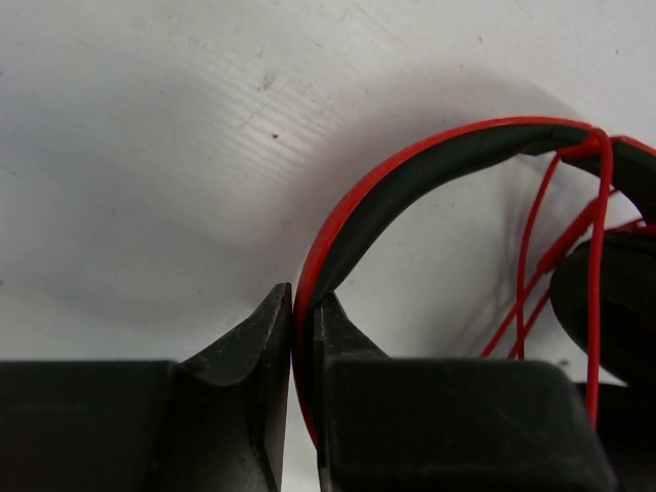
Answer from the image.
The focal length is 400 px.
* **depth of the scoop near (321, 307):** scoop not found
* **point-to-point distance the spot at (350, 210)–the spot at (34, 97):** 107 mm
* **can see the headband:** YES
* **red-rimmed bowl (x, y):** red-rimmed bowl not visible
